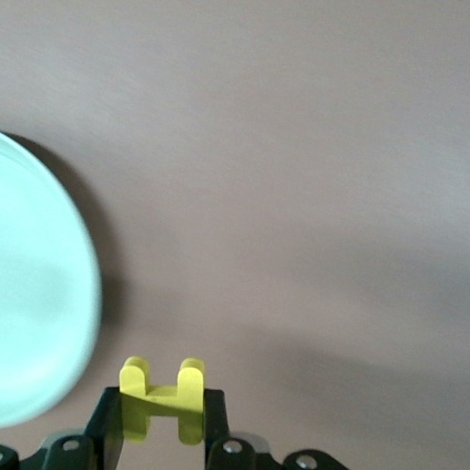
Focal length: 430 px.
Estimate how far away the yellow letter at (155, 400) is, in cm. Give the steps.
Physical span ~ 2.9 cm
Edge pixels: (122, 399), (203, 402)
Span in the image = sqrt((203 - 122)**2 + (402 - 399)**2) = 81 px
Depth = focal length * physical span / span in the image = 430 * 2.9 / 81 = 15.4 cm
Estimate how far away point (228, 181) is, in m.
0.248
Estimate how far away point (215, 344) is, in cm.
26.8
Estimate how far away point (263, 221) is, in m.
0.249
